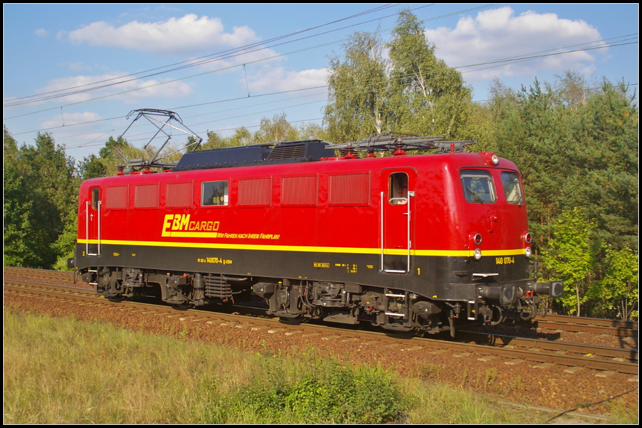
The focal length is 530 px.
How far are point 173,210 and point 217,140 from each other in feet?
109

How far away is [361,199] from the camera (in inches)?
424

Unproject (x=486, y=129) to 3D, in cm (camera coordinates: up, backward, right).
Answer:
(433, -2709, 849)

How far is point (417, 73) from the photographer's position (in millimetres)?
37375

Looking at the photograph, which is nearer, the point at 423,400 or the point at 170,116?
the point at 423,400

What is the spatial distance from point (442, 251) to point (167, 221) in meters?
7.87

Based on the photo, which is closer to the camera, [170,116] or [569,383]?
[569,383]

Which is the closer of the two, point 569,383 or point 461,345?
point 569,383

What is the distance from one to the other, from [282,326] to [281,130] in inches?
1547

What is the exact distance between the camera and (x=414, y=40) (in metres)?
36.8

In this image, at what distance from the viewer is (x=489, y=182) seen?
10375mm

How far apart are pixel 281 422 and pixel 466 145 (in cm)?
734

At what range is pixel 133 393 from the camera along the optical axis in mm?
7211

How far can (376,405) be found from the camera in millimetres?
6645

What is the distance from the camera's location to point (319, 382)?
7195 millimetres

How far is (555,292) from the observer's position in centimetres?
1027

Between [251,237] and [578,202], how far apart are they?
49.7ft

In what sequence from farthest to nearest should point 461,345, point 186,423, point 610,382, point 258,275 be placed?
point 258,275 > point 461,345 > point 610,382 > point 186,423

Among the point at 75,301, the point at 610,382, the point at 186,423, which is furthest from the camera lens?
the point at 75,301

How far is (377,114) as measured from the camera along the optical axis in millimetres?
32875

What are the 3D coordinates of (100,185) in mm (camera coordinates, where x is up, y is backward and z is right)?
(880, -16141, -6724)

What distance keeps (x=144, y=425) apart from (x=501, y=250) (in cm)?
705

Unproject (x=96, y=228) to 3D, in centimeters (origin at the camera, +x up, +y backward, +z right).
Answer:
(-44, -1619, -688)
